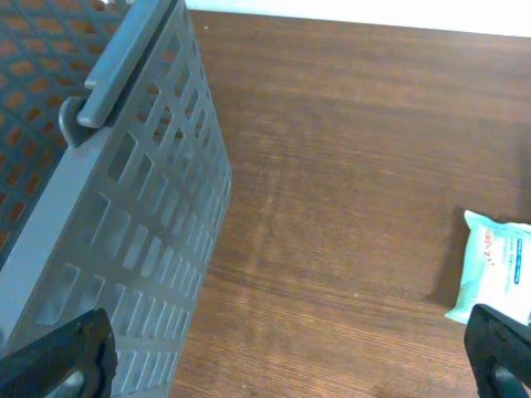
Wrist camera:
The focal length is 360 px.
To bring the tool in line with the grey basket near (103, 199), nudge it left.
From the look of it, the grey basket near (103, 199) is 7 in from the camera.
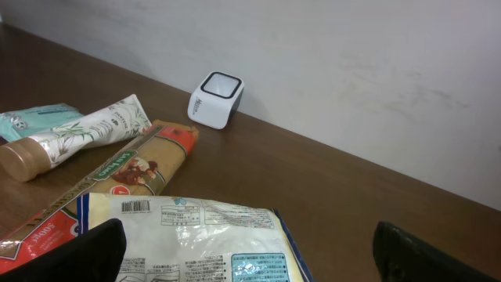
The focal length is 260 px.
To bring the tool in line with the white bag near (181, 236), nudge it left.
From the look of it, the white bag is 10 in from the camera.
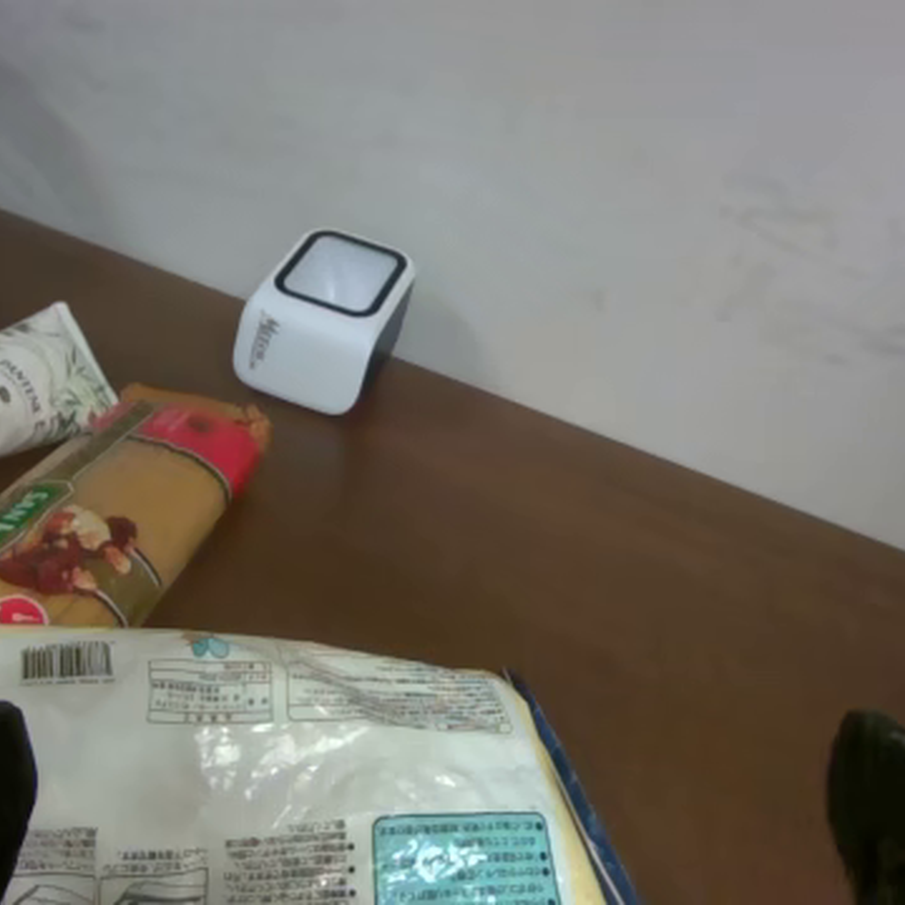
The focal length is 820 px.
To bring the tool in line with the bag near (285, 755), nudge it left.
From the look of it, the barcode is 10 in from the camera.
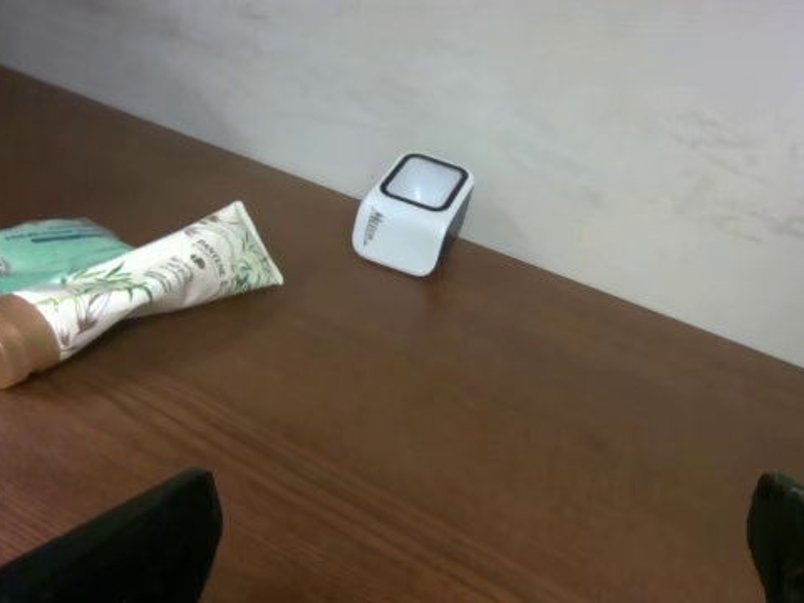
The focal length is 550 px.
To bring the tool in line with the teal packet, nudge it left.
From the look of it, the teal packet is 14 in from the camera.
